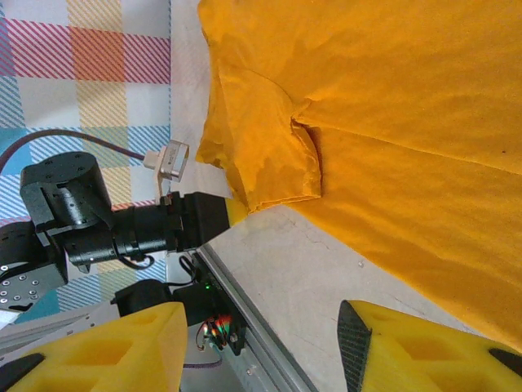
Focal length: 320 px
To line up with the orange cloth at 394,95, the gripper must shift right.
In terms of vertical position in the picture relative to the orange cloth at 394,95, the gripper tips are further down.
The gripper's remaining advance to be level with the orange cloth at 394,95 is 0.145m.
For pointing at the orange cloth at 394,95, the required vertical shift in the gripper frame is up.
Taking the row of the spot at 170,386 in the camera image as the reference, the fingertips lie above it.
